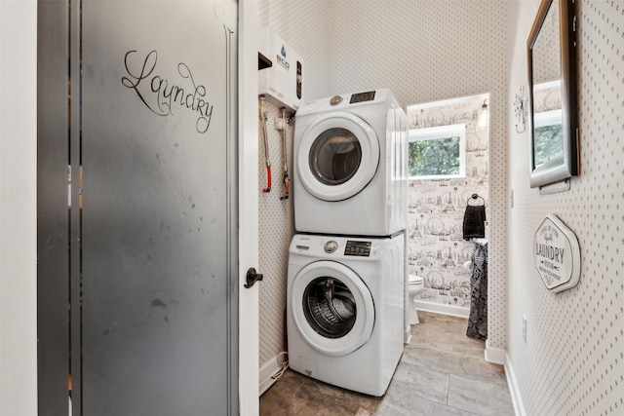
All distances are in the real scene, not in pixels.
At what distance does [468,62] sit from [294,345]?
2.53 meters

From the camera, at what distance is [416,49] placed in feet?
8.07

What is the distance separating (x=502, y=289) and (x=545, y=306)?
123cm

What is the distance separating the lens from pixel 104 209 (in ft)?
2.02

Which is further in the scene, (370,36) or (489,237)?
(370,36)

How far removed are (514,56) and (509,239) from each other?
3.99 ft

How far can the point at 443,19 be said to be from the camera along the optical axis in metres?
2.38

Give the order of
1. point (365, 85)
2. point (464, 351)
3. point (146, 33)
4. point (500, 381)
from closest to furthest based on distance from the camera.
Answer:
point (146, 33)
point (500, 381)
point (464, 351)
point (365, 85)

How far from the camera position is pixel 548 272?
1.00 m

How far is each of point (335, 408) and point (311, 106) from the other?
75.7 inches

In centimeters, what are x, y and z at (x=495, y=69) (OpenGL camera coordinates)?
(141, 106, -218)

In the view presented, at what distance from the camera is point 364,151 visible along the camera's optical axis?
1.78 metres

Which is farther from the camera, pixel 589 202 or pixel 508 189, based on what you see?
pixel 508 189

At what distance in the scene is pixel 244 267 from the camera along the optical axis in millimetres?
1016

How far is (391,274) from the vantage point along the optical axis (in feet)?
6.08

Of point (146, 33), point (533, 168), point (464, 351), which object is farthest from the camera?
point (464, 351)

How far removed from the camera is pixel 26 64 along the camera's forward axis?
474 mm

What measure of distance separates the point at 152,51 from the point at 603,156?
43.6 inches

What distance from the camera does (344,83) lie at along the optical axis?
2.79 meters

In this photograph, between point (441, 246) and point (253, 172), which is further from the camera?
point (441, 246)

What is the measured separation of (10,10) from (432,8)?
9.34ft

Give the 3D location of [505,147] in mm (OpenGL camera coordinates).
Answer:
(1447, 452, -2121)

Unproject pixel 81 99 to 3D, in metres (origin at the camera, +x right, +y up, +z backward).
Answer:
(-0.46, 0.22, -0.57)
